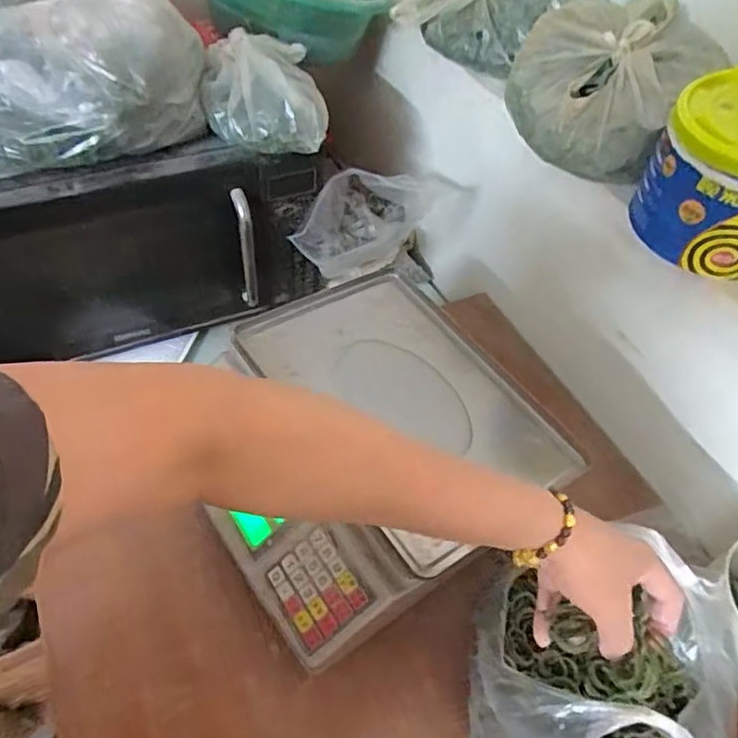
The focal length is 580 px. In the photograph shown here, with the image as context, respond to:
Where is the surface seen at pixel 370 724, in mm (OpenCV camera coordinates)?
(1, 292, 468)

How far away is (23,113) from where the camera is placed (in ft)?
1.694

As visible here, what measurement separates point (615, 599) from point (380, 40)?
70.3 centimetres

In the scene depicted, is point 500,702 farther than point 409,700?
No

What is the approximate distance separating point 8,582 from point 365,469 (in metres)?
0.161

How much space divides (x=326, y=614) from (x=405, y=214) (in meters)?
0.586

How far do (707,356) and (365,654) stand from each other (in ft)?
1.305

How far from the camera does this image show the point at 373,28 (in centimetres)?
75.2

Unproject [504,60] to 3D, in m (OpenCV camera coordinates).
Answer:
(0.151, -0.348, 0.677)

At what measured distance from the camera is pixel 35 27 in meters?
0.500

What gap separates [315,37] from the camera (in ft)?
2.362

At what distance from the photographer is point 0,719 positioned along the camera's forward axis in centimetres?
100.2

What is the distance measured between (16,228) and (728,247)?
0.629 metres

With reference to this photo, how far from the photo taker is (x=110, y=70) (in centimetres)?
50.0

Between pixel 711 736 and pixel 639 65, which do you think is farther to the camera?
pixel 639 65

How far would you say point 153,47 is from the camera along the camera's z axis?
0.534m

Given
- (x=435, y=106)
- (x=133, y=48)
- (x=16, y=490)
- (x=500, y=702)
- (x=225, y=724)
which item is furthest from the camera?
(x=435, y=106)

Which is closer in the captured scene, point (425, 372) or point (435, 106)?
point (425, 372)

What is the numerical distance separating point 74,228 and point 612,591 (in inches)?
22.17

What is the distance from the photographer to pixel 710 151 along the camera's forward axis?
0.464 m

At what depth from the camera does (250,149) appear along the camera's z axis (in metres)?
0.602

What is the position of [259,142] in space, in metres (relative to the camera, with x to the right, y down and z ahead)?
(-0.115, -0.234, 0.599)

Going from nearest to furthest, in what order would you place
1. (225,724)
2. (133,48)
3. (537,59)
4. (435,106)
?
(225,724), (133,48), (537,59), (435,106)
